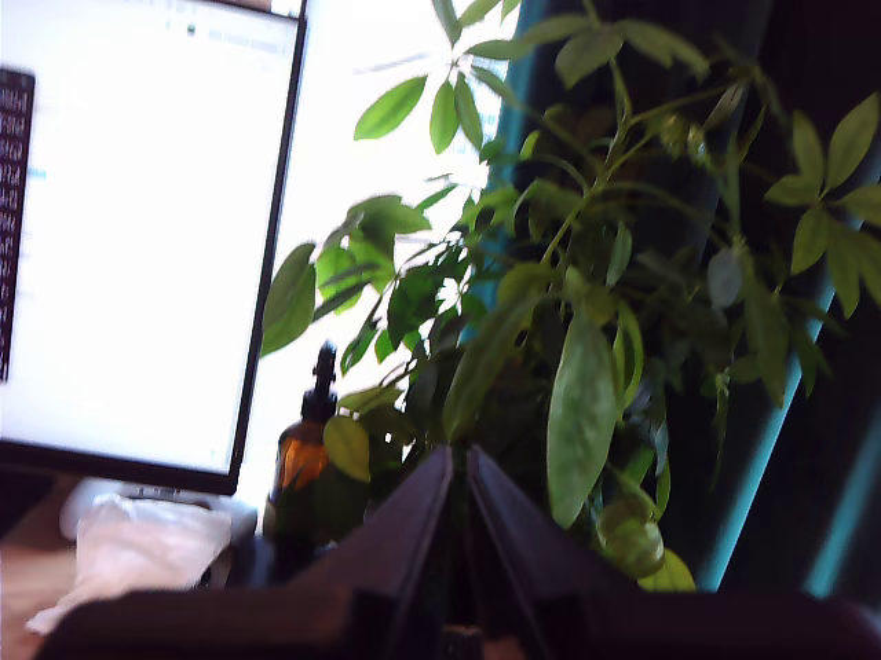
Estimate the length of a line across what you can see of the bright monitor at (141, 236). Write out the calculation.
Actual size: about 15.8 cm
Edge pixels: (21, 220), (273, 255)
Size in pixels = sqrt((273 - 21)^2 + (255 - 220)^2) = 254 px
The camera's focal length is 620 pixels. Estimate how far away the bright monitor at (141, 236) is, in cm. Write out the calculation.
Depth = focal length * actual size / size in pixels = 620 * 15.8 / 254 = 38.6 cm
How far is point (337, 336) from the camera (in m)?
0.562
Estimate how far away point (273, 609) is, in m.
0.055
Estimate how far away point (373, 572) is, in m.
0.082
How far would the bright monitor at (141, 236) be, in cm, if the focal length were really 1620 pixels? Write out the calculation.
Depth = focal length * actual size / size in pixels = 1620 * 15.8 / 254 = 100.8 cm
